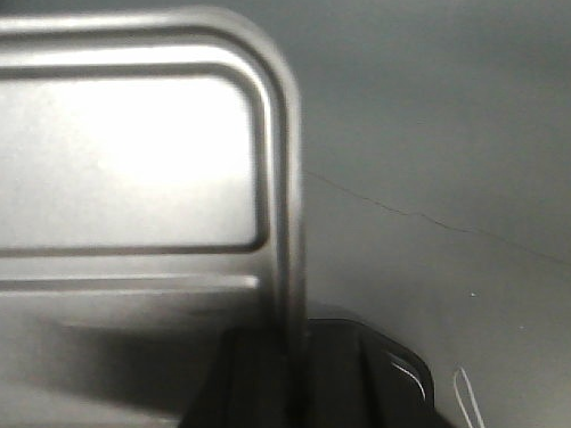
### At which pixel can you see any tray, and how far away, in cm? If it isn't there, say "unknown".
(97, 155), 11 cm

### Tell me the distance between the camera and the surface at (255, 177). No need to be exact.
11 cm

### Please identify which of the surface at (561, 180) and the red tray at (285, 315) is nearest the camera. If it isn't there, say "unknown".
unknown

### Distance of the surface at (73, 253) from the lens? No need to be exact.
12 cm

